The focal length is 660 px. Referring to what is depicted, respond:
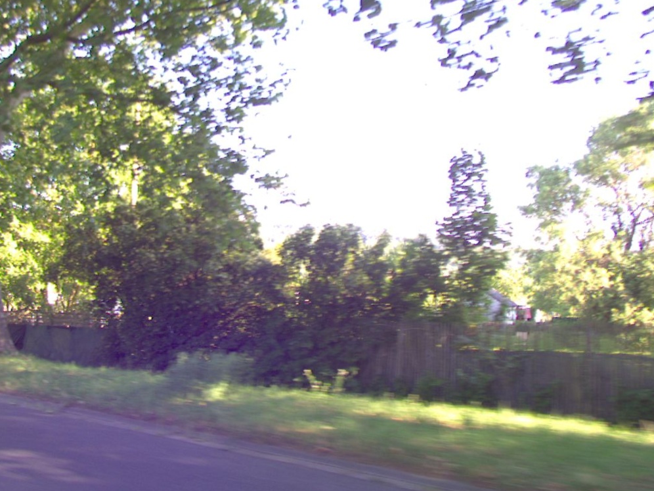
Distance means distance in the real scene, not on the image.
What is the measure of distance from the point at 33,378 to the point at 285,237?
8.43 metres

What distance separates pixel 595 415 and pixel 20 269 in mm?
18172

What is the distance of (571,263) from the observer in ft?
128

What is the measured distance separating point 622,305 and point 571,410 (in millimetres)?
26681

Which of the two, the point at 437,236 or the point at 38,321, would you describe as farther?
the point at 38,321

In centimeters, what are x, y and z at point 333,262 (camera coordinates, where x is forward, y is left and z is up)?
(1577, -13, -40)

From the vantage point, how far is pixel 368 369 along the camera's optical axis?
15.2m

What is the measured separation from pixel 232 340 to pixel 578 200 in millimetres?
30219

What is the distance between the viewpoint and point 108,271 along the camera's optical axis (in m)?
18.5

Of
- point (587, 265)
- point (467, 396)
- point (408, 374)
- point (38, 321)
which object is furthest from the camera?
point (587, 265)

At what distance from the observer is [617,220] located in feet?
146

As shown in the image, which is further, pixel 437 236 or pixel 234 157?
pixel 437 236

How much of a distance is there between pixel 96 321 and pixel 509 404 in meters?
12.4

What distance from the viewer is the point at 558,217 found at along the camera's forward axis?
135 feet

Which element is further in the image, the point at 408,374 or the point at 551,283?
the point at 551,283

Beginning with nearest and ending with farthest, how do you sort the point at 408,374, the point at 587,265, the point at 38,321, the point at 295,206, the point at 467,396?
1. the point at 295,206
2. the point at 467,396
3. the point at 408,374
4. the point at 38,321
5. the point at 587,265

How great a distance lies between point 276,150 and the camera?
12.4 m

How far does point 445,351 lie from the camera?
14.3 m

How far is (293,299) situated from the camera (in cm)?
1529

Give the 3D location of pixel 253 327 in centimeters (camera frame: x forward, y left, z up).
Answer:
(1722, 196, -212)

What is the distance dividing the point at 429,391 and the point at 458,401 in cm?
63

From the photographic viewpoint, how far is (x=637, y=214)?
40459 millimetres

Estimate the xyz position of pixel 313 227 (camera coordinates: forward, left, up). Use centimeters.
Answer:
(1644, 37, 44)
